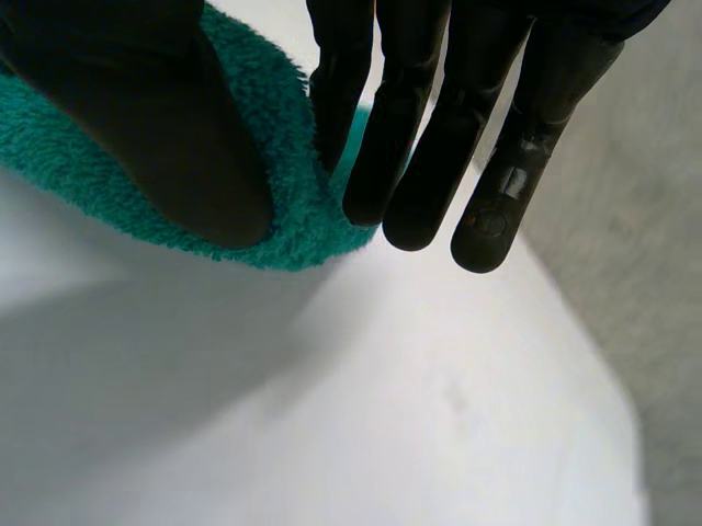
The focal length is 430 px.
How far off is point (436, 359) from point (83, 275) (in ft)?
0.736

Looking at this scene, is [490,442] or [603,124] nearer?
[490,442]

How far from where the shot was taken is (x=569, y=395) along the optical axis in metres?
0.445

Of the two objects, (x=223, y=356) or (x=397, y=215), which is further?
(x=223, y=356)

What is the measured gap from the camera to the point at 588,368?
1.748ft

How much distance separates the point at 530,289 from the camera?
0.525 metres

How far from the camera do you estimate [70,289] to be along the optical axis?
0.163m

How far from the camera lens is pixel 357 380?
0.242m

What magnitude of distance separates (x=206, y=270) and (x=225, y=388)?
0.190 feet

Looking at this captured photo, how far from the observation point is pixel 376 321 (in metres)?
0.281

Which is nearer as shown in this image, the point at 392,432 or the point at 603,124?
the point at 392,432

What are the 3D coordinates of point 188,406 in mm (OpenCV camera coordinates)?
(-63, 58, 172)

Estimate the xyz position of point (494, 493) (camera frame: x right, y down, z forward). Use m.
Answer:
(0.095, 0.151, 0.276)

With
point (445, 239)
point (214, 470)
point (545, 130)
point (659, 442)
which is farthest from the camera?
point (659, 442)

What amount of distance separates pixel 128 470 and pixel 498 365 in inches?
11.73

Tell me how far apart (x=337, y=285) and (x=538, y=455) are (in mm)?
219

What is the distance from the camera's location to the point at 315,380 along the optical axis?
0.729 feet

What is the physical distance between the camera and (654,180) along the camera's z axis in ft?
1.721

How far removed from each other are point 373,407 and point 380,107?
0.166m

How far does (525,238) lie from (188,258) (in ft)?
1.752

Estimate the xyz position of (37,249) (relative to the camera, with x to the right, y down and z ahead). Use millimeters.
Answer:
(-117, -4, 162)

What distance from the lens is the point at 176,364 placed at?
176 millimetres

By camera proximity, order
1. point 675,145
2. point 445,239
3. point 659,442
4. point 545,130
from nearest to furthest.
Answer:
point 545,130 < point 445,239 < point 675,145 < point 659,442
